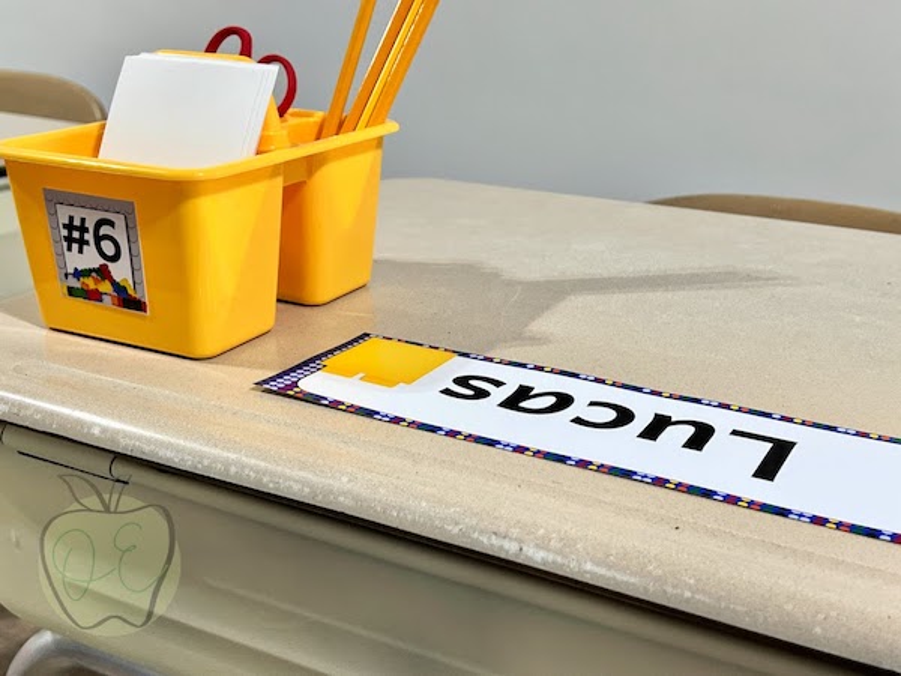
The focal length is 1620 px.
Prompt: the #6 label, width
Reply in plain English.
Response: 4.6 cm wide.

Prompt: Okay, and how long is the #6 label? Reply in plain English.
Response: Around 7.1 cm long.

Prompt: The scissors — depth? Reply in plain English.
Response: 86.6 cm from the camera.

